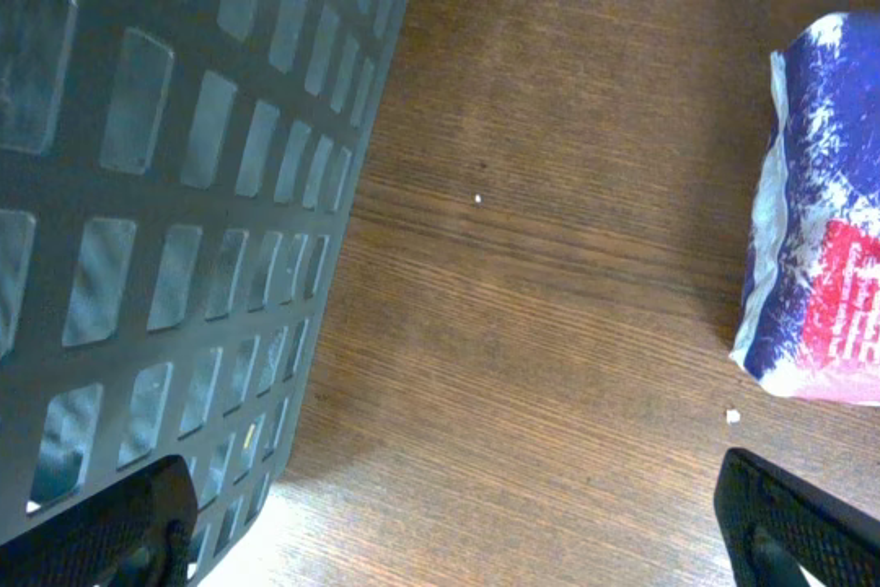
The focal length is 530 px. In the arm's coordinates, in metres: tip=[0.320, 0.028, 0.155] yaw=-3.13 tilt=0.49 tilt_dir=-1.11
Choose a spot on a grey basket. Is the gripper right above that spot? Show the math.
Grey basket: at (155, 124)
Where the gripper would land: (535, 359)
Error right in the picture ≈ -0.067 m
Error up in the picture ≈ 0.069 m
Picture right, in the arm's axes = (cos(yaw), sin(yaw)) = (cos(-3.13), sin(-3.13)) = (-1.000, -0.012)
Picture up, in the arm's axes = (-sin(yaw), cos(yaw)) = (0.012, -1.000)
Move = error right * picture right + error up * picture up = -0.067 * (-1.000, -0.012) + 0.069 * (0.012, -1.000) = (0.068, -0.068) m
New position = tip + move = (0.320, 0.028) + (0.068, -0.068) = (0.388, -0.040) m
Length of the move = sqrt(0.068^2 + (-0.068)^2) = 0.096 m
Lined up (within 0.02 m)? 0.096 >= 0.02, so no
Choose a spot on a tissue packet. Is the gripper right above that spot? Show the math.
Tissue packet: at (858, 335)
Where the gripper would land: (535, 359)
Error right in the picture ≈ 0.111 m
Error up in the picture ≈ 0.020 m
Picture right, in the arm's axes = (cos(yaw), sin(yaw)) = (cos(-3.13), sin(-3.13)) = (-1.000, -0.012)
Picture up, in the arm's axes = (-sin(yaw), cos(yaw)) = (0.012, -1.000)
Move = error right * picture right + error up * picture up = 0.111 * (-1.000, -0.012) + 0.020 * (0.012, -1.000) = (-0.111, -0.021) m
New position = tip + move = (0.320, 0.028) + (-0.111, -0.021) = (0.209, 0.007) m
Length of the move = sqrt((-0.111)^2 + (-0.021)^2) = 0.113 m
Lined up (within 0.02 m)? 0.113 >= 0.02, so no
